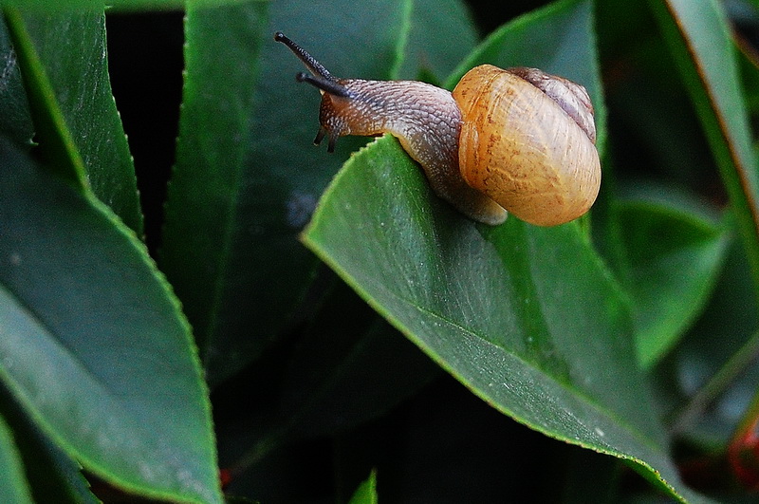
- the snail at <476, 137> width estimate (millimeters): 13
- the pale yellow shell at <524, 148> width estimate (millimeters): 15
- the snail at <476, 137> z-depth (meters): 0.101
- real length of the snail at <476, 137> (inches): 1.2
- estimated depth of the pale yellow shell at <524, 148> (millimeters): 99
